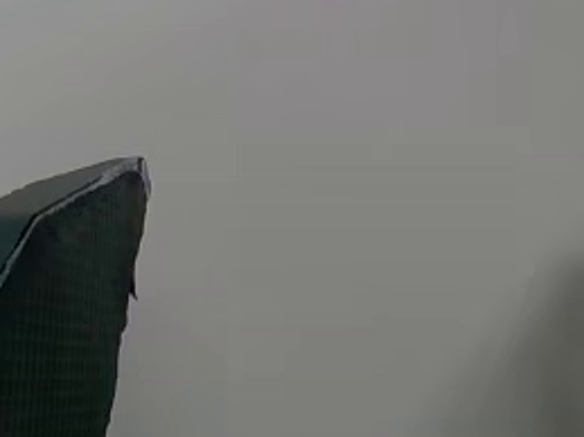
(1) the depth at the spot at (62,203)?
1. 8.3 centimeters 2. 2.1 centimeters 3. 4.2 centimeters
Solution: 1.
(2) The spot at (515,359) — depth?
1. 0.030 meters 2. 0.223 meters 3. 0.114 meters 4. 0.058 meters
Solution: 3.
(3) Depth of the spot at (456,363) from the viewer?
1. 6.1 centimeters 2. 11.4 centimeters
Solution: 2.
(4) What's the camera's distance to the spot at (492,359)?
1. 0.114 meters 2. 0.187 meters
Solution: 1.
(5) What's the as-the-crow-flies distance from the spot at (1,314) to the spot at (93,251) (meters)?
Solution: 0.019 meters.
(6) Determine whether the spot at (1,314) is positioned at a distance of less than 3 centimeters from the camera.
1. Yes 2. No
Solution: 2.
